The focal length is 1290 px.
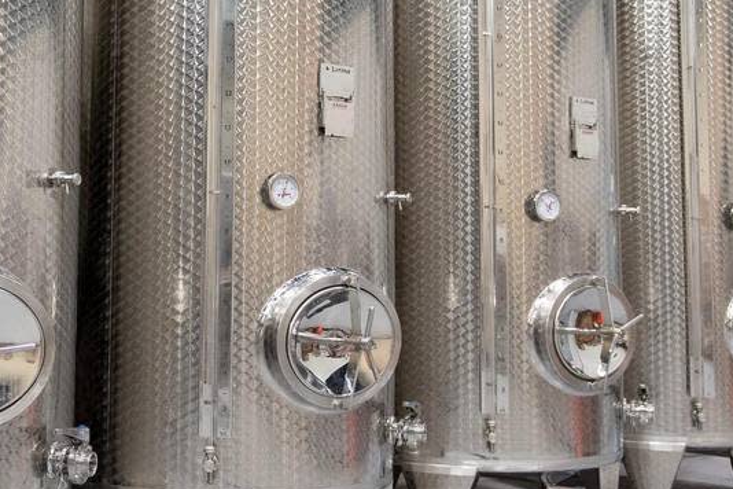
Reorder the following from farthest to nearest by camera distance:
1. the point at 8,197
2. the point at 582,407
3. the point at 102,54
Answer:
1. the point at 582,407
2. the point at 102,54
3. the point at 8,197

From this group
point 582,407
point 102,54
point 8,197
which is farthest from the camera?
point 582,407

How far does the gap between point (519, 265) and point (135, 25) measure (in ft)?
5.09

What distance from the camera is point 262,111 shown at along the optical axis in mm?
3711

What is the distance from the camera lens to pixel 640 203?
17.3 ft

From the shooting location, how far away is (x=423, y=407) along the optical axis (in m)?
4.41

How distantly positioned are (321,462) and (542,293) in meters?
1.09

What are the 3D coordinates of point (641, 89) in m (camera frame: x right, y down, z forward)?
(1.11, -0.63, 5.30)

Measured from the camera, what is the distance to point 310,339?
12.0 ft

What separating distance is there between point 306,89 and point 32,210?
0.97m

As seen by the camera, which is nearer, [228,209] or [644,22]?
[228,209]

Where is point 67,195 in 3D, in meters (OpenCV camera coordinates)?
(-0.78, -0.13, 3.34)

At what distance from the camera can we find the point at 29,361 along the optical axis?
10.2 ft

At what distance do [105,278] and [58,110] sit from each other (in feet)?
2.22

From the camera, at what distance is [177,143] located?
3688mm

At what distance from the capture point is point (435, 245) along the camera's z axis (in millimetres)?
4440

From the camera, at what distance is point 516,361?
14.5ft

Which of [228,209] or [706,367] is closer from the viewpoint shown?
[228,209]

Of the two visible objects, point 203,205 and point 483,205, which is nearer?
point 203,205

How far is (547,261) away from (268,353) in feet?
4.05

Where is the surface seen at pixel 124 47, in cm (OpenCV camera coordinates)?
(-72, -59, 378)

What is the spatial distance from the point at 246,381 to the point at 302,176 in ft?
2.02

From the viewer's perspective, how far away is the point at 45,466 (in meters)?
3.26
